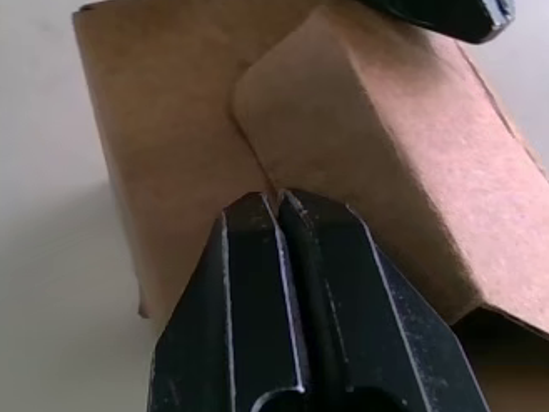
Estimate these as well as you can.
I'd like the distance from the camera to the point at (201, 287).
[A] 0.020 m
[B] 0.010 m
[C] 0.075 m
[D] 0.039 m
Answer: C
What's the depth to the point at (456, 387)?
[A] 0.043 m
[B] 0.064 m
Answer: B
In terms of distance from the camera, does the point at (484, 289) exceed the point at (302, 0)?
[A] No
[B] Yes
Answer: A
Estimate the camera's range to the point at (301, 157).
[A] 0.181 m
[B] 0.107 m
[C] 0.304 m
[D] 0.064 m
Answer: B
Can you see whether the point at (204, 317) or the point at (404, 174) is farther from the camera?
[A] the point at (204, 317)
[B] the point at (404, 174)
Answer: B
